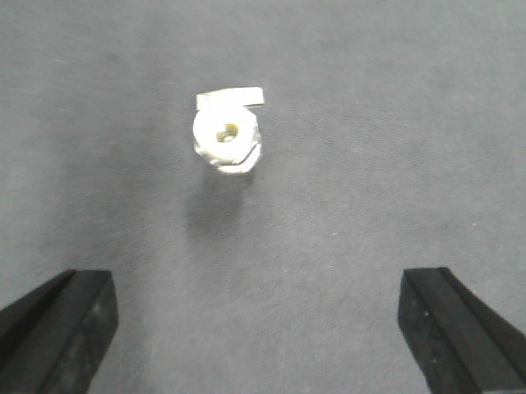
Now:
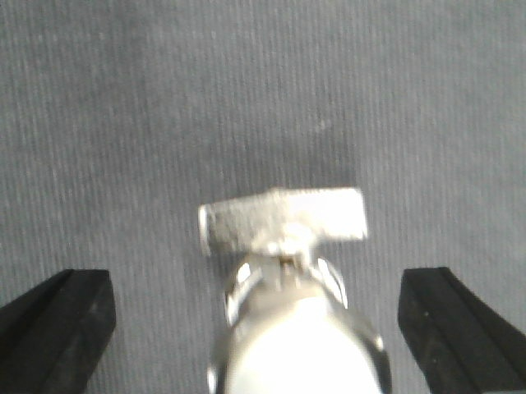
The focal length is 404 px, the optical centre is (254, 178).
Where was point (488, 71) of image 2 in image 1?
[343, 55]
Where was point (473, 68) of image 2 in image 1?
[336, 53]
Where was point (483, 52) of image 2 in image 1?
[340, 47]
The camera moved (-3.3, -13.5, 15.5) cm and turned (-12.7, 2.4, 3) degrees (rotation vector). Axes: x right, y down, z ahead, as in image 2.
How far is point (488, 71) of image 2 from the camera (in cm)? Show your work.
In image 1: (343, 55)
Lens distortion: small
With the camera's turn undone = (343, 55) rotated by (12.7, -2.4, -3) degrees = (324, -55)
Disparity in x = 324 − 488 = -164 px
Pixels from centre = 324 − 254 = 70 px
Depth = (focal length × move right − pixels from centre × move ahead) / disparity = (404 × (-3.3) − 70 × 15.5) / (-164) = (-1333.2 − 1085) / (-164) = -2418.2 / (-164) = 14.7 cm
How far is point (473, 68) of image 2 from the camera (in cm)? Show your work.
In image 1: (336, 53)
Lens distortion: small
With the camera's turn undone = (336, 53) rotated by (12.7, -2.4, -3) degrees = (316, -57)
Disparity in x = 316 − 473 = -157 px
Pixels from centre = 316 − 254 = 62 px
Depth = (focal length × move right − pixels from centre × move ahead) / disparity = (404 × (-3.3) − 62 × 15.5) / (-157) = (-1333.2 − 961) / (-157) = -2294.2 / (-157) = 14.6 cm
